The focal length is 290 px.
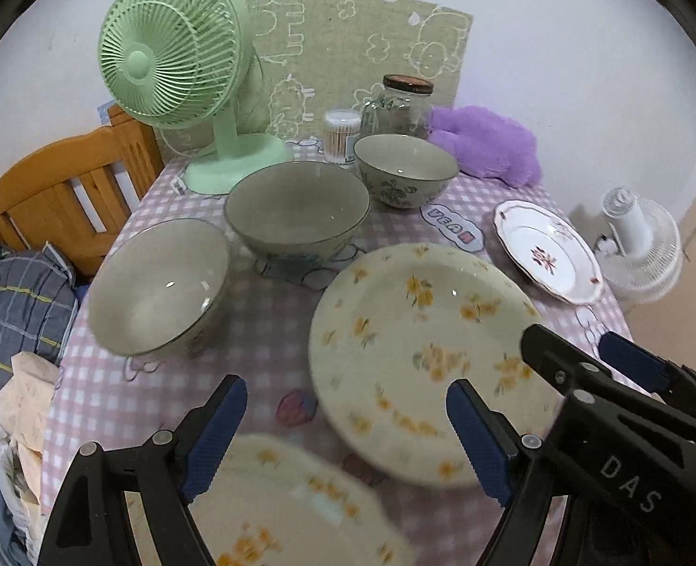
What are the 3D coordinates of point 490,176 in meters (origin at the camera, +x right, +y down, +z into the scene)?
(0.241, -0.184, 0.428)

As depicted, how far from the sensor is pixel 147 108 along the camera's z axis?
21.9 cm

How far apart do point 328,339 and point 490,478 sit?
14.7cm

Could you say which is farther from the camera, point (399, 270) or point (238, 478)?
point (399, 270)

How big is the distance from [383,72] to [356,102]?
7.4 centimetres

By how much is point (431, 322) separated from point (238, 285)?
0.18 m

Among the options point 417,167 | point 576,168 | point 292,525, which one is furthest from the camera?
point 576,168

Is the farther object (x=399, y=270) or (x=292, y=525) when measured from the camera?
(x=399, y=270)

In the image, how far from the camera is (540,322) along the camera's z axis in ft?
0.72

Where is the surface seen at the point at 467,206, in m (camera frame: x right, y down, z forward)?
(0.167, -0.108, 0.372)

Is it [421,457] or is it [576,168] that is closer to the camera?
[421,457]

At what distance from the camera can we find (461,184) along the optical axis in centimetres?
40.8

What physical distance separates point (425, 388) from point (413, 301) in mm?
77

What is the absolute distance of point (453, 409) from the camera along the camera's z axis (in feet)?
0.33

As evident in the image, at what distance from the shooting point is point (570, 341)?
0.24m

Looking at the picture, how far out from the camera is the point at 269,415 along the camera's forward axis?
19.1 cm

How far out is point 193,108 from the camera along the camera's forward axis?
0.793 ft

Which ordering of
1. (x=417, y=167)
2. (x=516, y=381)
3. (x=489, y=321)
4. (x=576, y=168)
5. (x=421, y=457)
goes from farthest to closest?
(x=576, y=168) → (x=417, y=167) → (x=489, y=321) → (x=516, y=381) → (x=421, y=457)

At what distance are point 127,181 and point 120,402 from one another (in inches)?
20.47

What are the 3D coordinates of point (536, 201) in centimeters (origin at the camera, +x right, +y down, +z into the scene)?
(32.7, -14.6, 41.5)

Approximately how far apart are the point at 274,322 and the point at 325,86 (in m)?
0.40

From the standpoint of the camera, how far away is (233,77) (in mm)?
220

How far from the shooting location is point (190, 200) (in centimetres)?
34.7
